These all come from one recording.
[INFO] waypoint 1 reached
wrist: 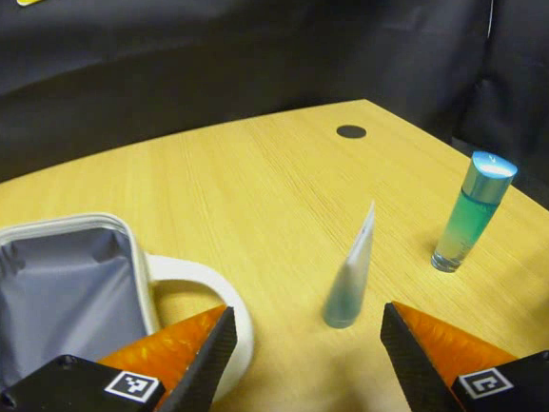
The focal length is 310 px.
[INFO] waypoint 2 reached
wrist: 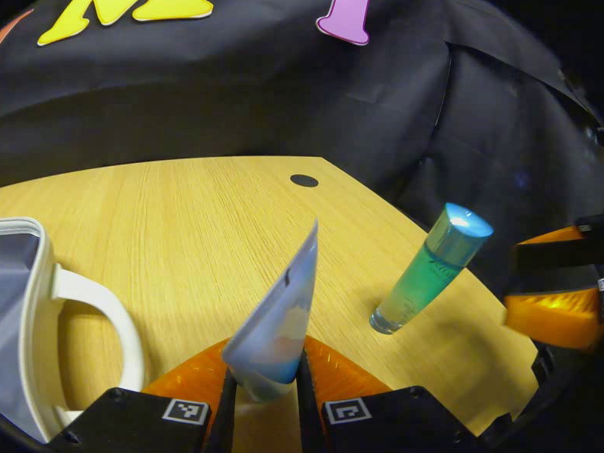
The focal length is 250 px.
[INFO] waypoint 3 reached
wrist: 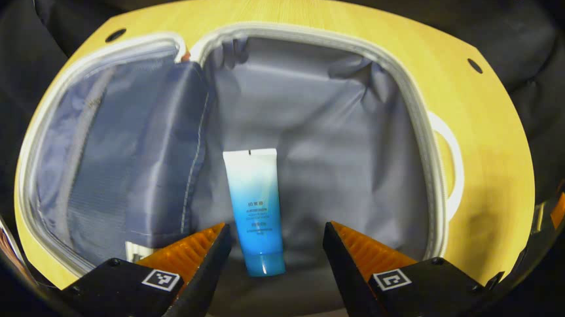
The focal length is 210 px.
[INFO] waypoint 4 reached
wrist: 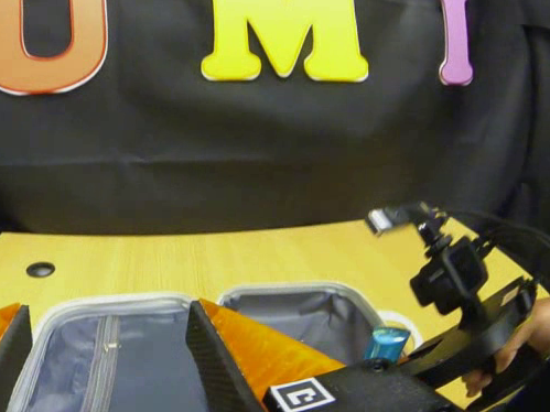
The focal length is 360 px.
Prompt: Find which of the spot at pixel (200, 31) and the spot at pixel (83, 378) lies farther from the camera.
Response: the spot at pixel (200, 31)

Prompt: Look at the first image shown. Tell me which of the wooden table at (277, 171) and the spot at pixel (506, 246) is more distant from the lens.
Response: the wooden table at (277, 171)

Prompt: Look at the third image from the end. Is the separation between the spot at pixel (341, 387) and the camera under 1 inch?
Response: no

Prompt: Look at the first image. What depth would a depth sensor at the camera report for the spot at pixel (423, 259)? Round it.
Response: about 11 inches

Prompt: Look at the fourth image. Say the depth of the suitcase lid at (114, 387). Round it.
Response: about 11 inches

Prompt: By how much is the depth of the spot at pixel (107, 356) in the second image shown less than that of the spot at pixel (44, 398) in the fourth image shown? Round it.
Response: 5 inches

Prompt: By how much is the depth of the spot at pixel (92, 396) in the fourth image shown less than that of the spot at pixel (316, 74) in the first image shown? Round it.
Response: 9 inches

